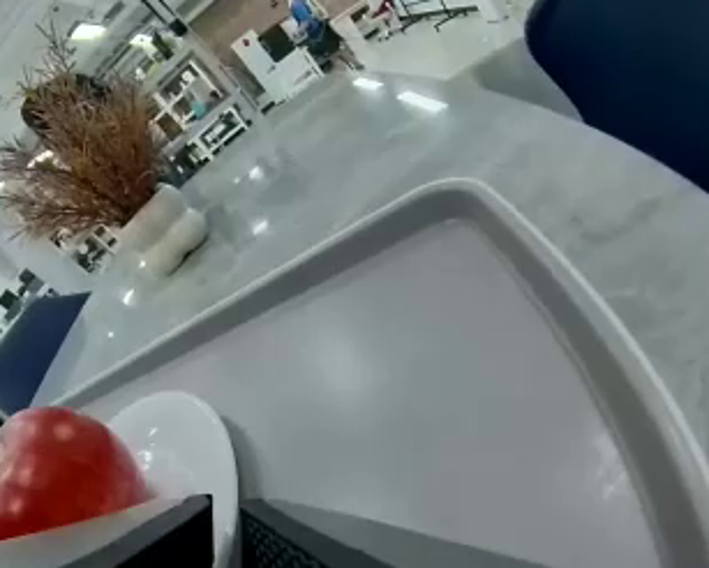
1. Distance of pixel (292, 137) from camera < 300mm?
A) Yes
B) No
B)
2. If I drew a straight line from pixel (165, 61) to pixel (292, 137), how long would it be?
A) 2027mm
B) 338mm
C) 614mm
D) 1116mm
A)
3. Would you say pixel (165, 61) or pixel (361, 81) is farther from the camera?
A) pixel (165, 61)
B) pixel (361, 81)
A)
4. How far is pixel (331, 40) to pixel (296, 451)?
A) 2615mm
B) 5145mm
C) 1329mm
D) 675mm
B)
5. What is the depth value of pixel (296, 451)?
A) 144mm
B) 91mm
A)
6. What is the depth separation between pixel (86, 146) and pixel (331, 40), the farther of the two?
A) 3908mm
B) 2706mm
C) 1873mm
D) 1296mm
A)
